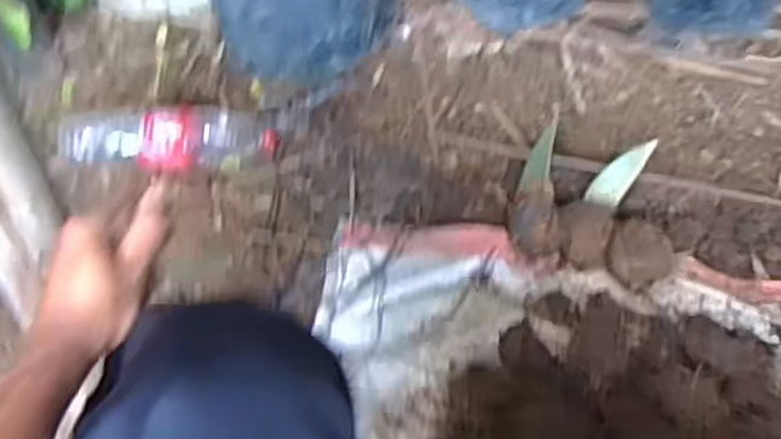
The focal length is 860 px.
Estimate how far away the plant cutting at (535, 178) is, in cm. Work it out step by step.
Endpoints: (553, 118), (551, 254)
Actual size ≈ 17.6 cm
Size in the image = √((553 − 551)² + (254 − 118)²) = 136 px
Depth = focal length × actual size ÷ size in the image = 860 × 17.6 ÷ 136 = 111.3 cm
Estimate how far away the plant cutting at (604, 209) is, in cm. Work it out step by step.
Endpoints: (635, 146), (581, 264)
Actual size ≈ 16.4 cm
Size in the image = √((635 − 581)² + (264 − 146)²) = 130 px
Depth = focal length × actual size ÷ size in the image = 860 × 16.4 ÷ 130 = 108.5 cm
